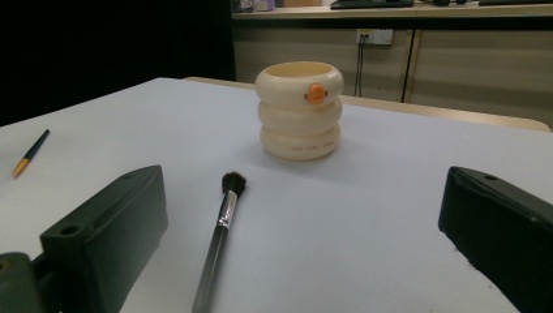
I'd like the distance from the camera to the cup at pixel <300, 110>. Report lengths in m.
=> around 0.311 meters
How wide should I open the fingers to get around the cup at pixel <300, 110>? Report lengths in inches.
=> around 3.8 inches
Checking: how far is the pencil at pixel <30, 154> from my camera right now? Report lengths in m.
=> around 0.390 meters
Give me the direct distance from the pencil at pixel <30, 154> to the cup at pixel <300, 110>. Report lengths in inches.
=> around 14.9 inches
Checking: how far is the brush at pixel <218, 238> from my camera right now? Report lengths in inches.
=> around 9.1 inches
